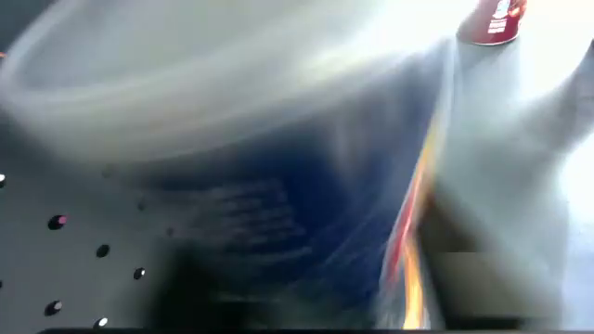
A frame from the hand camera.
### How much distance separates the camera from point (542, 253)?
The camera is 0.201 m from point (542, 253).

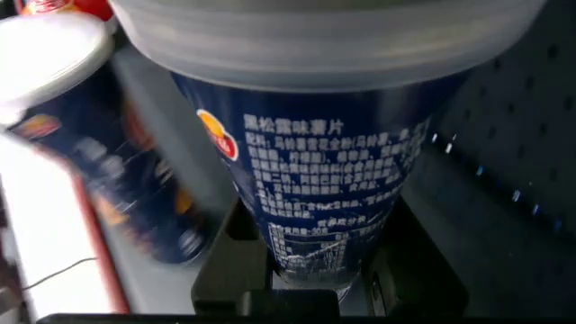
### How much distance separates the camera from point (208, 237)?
The camera is 0.278 m from point (208, 237).

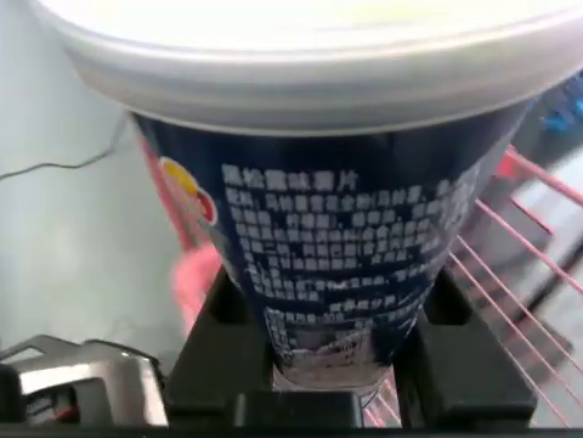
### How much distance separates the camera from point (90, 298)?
The camera is 1.130 m from point (90, 298).

